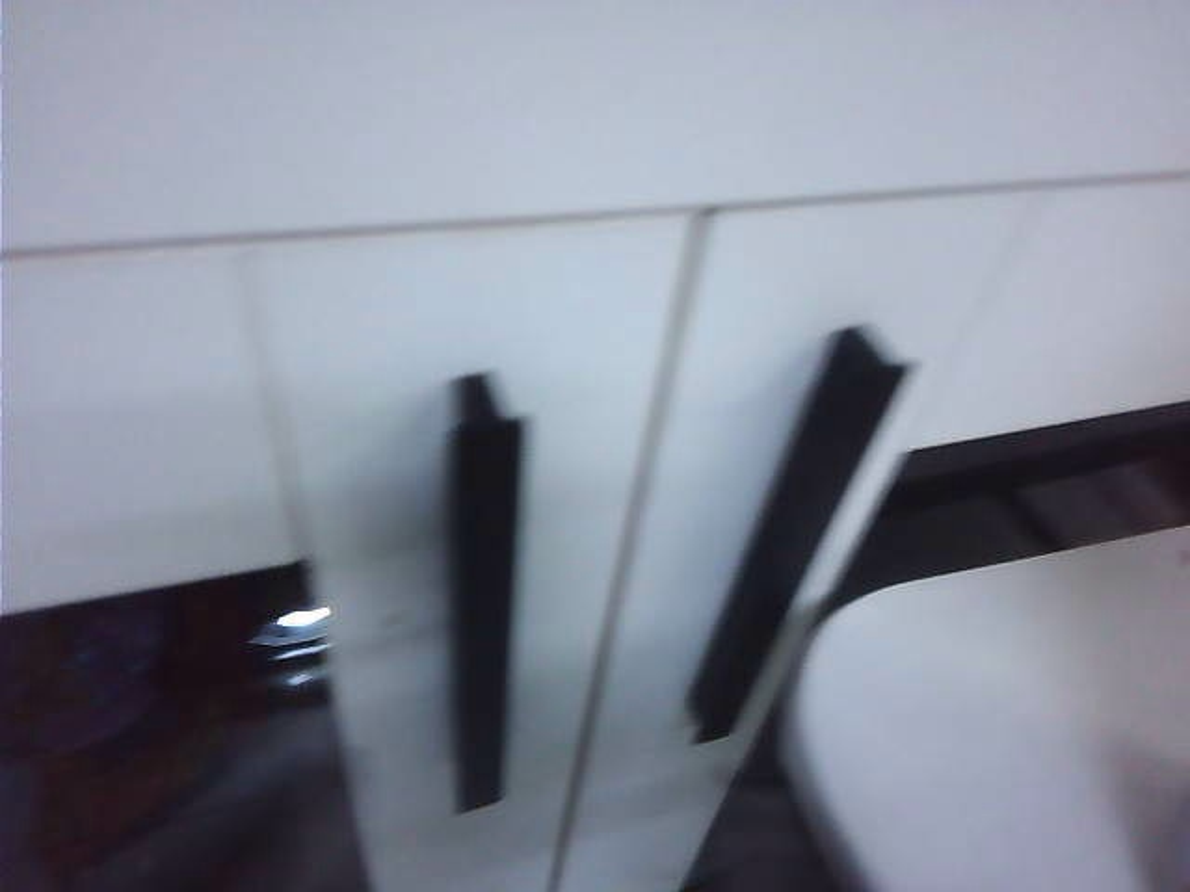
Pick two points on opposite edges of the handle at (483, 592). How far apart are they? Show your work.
Physical span ≈ 1.1 cm
Endpoints: (451, 591), (511, 594)
Span in the image = √((511 - 451)² + (594 - 591)²) = 60 px
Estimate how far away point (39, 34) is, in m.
0.086
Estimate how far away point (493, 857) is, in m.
0.278
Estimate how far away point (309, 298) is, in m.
0.117
